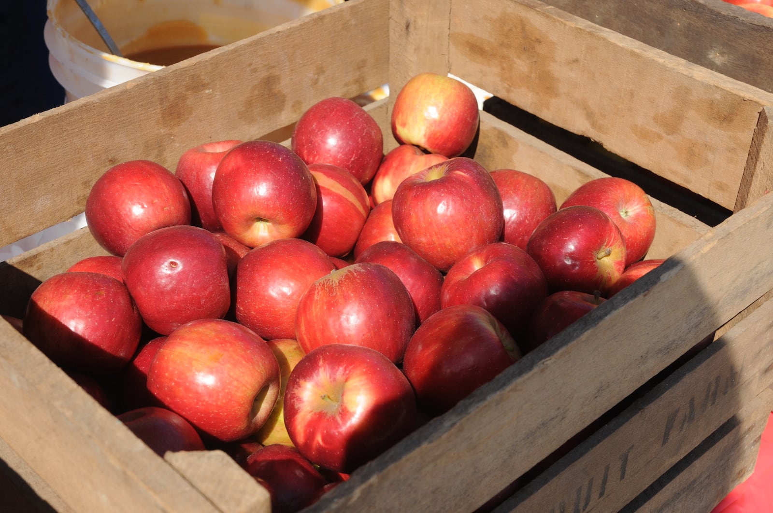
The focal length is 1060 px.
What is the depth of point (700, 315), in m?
0.636
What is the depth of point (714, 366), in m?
0.677
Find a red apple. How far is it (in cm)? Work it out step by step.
Position in the image: (217, 378)
Edges: (160, 348), (273, 407)
Size in pixels = sqrt((273 - 160)^2 + (407 - 348)^2) = 127 px
True size ≈ 7.5 cm
Distance = focal length * true size / size in pixels = 1060 * 7.5 / 127 = 62.6 cm
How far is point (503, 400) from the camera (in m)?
0.541
